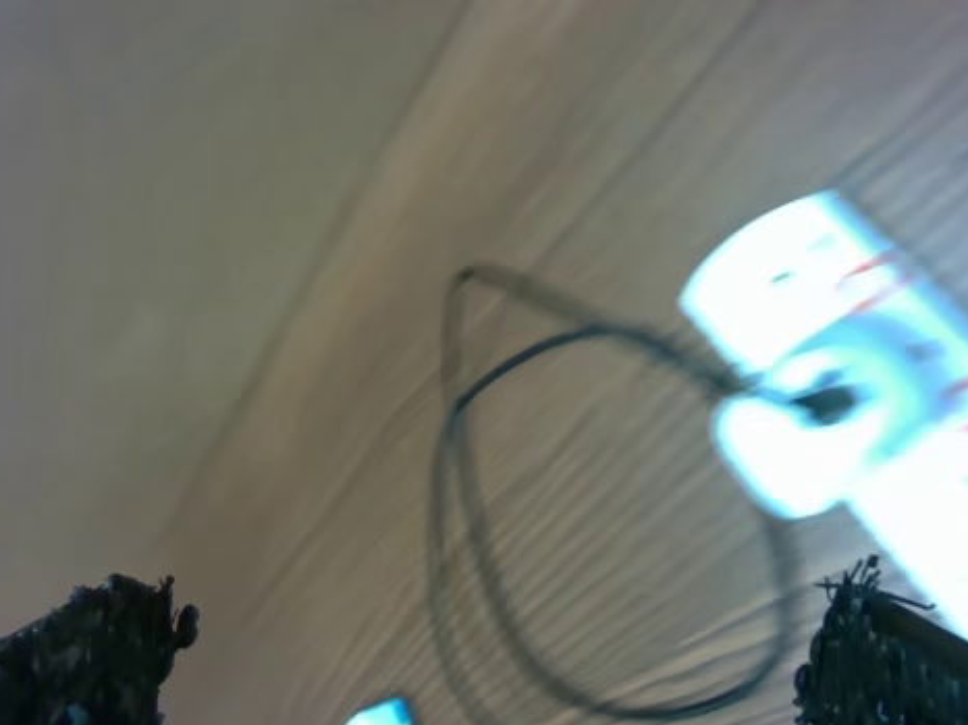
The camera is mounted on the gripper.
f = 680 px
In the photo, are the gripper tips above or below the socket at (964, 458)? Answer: In the photo, the gripper tips are below the socket at (964, 458).
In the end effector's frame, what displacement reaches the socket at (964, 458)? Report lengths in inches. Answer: You'd move 5.9 inches right, 1.8 inches down and 4.6 inches forward.
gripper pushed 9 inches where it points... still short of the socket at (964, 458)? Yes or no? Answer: No.
